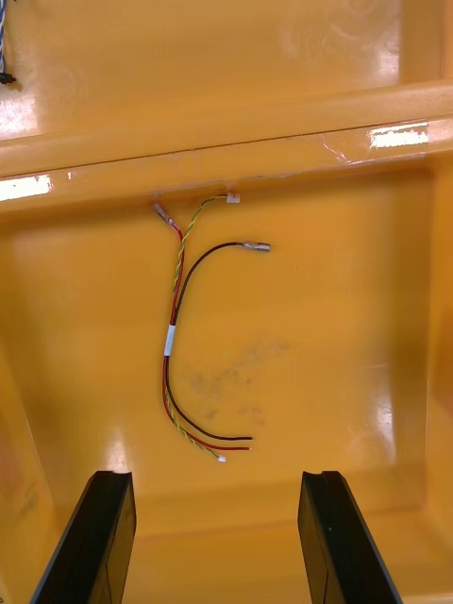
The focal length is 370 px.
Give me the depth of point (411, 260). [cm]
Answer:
25.2 centimeters
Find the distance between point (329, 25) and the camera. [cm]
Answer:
21.2 centimeters
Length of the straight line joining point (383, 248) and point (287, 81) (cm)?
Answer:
12.2 centimeters
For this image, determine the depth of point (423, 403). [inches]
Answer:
11.1 inches
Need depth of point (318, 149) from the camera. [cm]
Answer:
16.9 centimeters
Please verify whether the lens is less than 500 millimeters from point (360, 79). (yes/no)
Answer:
Yes
